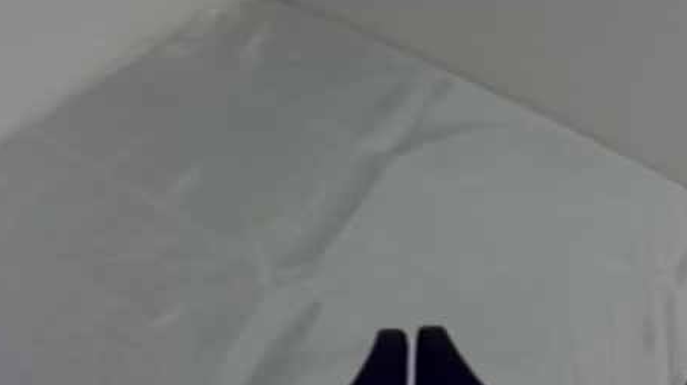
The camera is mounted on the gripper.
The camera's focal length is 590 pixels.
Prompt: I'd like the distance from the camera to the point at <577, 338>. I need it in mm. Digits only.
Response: 393

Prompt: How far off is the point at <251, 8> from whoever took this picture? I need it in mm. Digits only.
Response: 685

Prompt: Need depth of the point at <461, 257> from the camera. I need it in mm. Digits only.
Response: 435

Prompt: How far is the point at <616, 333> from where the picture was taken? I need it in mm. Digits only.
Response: 403

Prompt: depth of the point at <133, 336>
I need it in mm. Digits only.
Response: 322

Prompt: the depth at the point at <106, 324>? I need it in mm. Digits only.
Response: 324

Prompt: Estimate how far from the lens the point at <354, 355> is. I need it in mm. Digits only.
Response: 345

